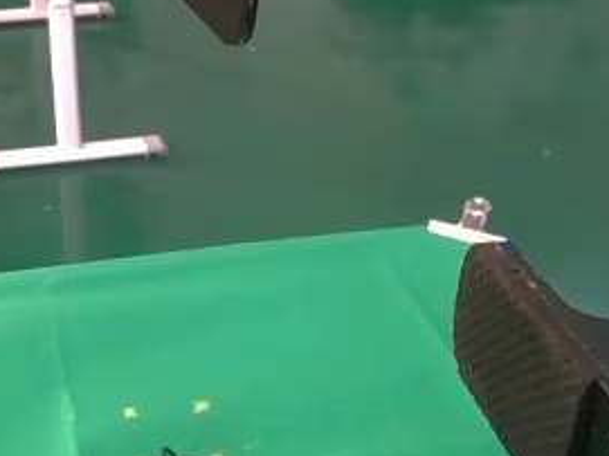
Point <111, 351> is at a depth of 86.1 cm.
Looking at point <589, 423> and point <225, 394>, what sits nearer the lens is point <589, 423>.
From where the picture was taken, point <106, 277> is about 95.2 cm away.
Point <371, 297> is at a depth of 97.5 cm.
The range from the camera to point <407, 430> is 83.0 cm.
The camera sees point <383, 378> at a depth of 87.8 cm.
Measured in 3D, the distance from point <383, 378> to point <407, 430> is 6.1 cm.
